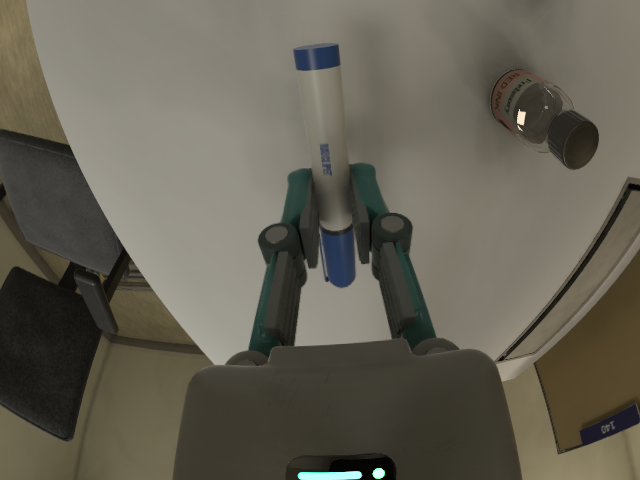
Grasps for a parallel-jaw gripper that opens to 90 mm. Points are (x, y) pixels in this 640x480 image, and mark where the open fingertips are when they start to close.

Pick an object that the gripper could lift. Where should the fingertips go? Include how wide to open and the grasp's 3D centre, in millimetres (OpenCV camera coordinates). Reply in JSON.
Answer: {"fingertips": [[518, 161], [567, 71]], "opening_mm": 62, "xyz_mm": [121, -66, 115]}

